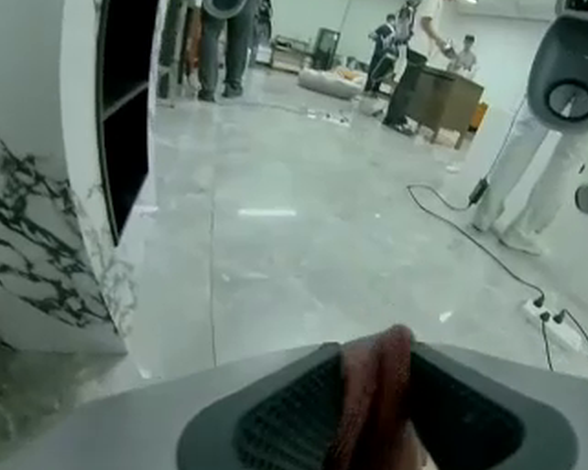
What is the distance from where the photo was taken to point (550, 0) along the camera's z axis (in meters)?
2.19

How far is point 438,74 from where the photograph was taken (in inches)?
88.02

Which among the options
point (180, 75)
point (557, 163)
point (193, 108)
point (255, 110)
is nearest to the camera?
point (557, 163)

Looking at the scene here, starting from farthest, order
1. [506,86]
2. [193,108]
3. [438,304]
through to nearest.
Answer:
[506,86]
[193,108]
[438,304]

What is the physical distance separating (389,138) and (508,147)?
4.668ft

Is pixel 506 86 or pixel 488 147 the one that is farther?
pixel 506 86

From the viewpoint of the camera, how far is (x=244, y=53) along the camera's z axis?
1926mm

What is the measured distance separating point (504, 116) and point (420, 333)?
143.9 cm

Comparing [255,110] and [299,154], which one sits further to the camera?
[255,110]

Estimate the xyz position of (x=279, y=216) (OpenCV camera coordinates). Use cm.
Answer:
(-4.8, -5.8, 90.8)

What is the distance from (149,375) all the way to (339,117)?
2459 mm

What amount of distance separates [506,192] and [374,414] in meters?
1.27

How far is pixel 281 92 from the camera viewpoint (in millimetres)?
2892

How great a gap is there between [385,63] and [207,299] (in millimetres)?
2676

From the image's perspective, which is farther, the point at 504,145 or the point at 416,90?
the point at 416,90

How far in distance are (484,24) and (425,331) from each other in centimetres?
620.7

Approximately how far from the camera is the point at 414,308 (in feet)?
2.17

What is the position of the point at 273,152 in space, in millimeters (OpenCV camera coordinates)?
(-109, -405, 1364)

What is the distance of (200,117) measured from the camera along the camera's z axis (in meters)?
1.64

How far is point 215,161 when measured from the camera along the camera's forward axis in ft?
3.82

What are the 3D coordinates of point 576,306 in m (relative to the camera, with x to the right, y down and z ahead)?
(1.061, 0.323, 0.716)

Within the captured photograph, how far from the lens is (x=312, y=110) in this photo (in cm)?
239.6

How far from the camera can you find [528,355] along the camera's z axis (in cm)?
54.2
